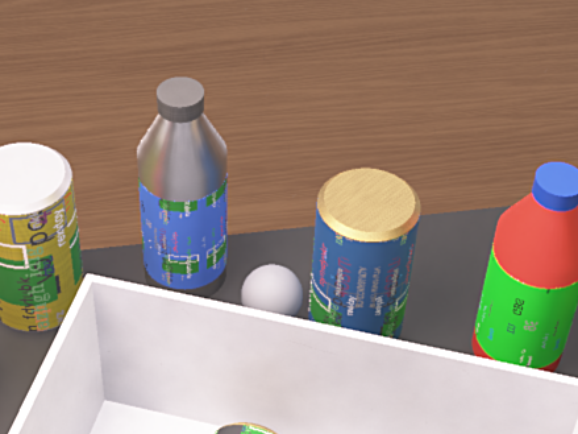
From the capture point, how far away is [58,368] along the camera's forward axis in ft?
2.31

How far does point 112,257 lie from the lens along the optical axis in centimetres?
91.1

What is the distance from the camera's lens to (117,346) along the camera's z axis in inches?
30.45

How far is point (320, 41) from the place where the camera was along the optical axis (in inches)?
93.37

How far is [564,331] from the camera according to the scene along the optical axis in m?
0.82

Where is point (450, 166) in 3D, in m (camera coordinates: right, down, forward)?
(0.278, -0.086, 2.137)

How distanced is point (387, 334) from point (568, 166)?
0.564 feet

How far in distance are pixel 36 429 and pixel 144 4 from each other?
1.83 m

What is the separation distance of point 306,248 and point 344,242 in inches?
5.96

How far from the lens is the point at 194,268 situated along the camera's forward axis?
85.9cm

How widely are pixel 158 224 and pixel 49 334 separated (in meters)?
0.11

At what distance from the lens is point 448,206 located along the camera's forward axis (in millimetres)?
2068

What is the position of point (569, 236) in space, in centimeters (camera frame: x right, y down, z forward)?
(17.1, 1.2, 76.1)

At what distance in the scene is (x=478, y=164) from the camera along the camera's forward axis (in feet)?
7.04
